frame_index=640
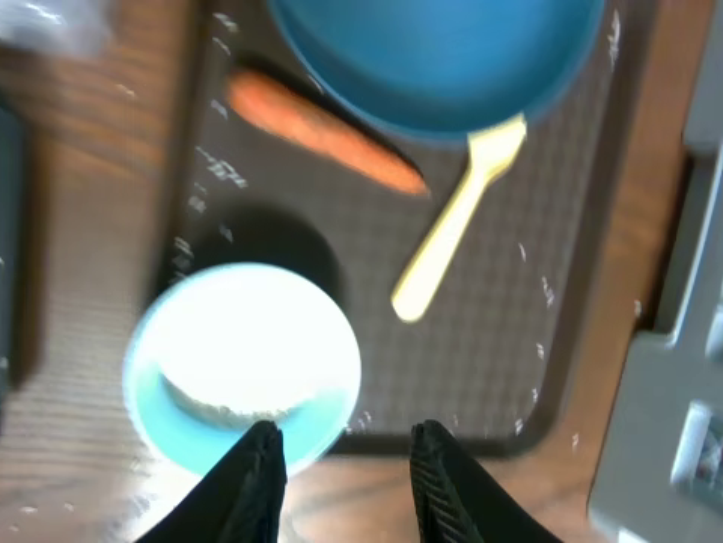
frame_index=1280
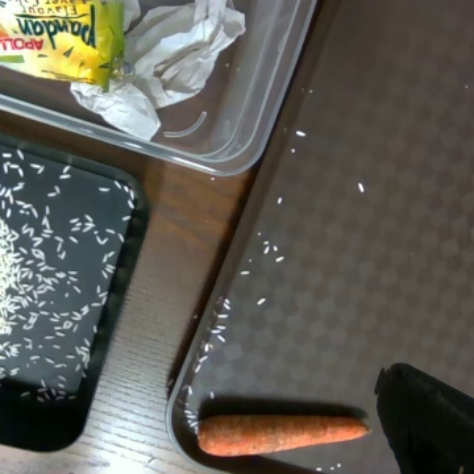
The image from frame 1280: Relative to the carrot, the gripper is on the left.
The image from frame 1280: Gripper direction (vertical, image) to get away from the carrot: up.
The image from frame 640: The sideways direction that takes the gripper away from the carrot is right.
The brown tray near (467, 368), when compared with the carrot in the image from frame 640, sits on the right.
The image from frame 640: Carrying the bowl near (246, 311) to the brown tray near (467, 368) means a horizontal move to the right in the frame.
